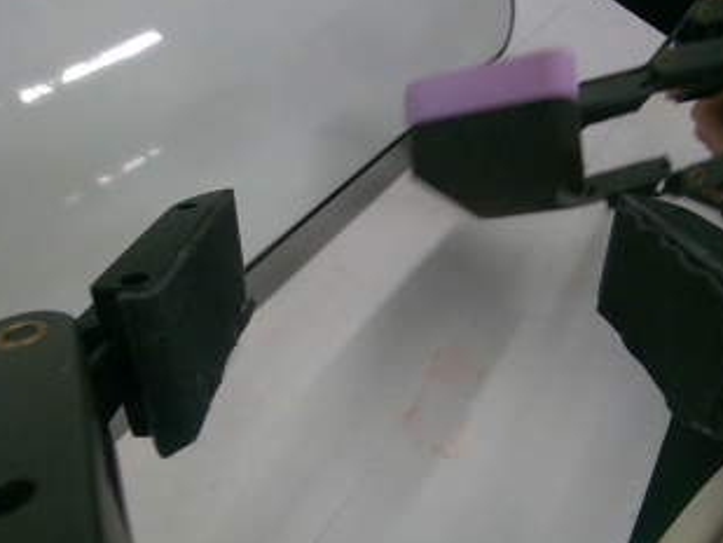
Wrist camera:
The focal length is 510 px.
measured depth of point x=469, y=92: 6 inches.
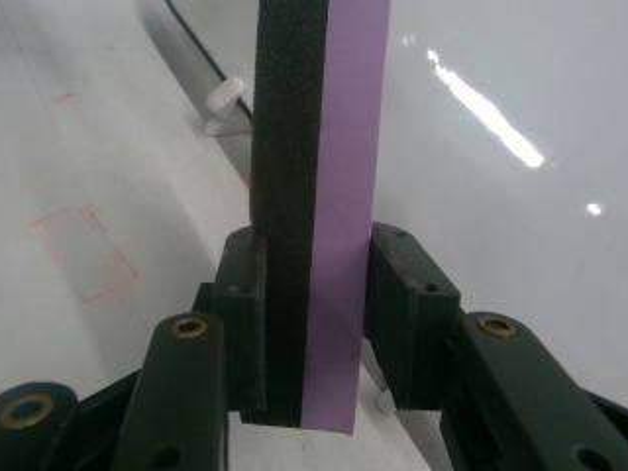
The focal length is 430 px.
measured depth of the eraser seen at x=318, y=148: 4 inches.
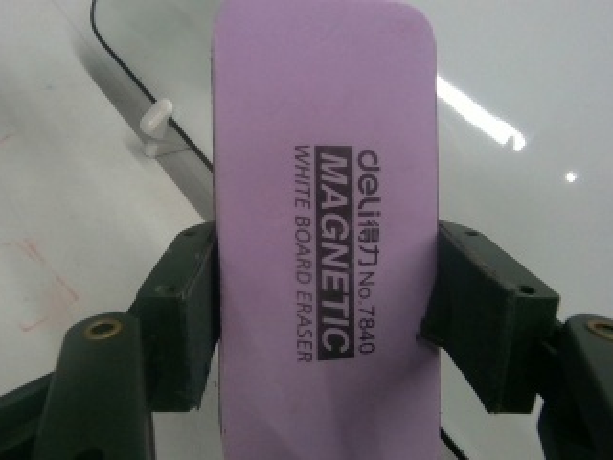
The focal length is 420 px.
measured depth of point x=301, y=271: 3 inches.
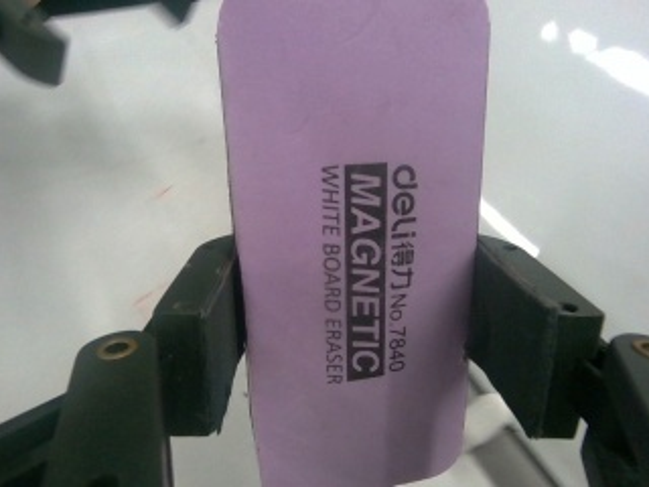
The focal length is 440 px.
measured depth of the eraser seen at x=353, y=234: 3 inches.
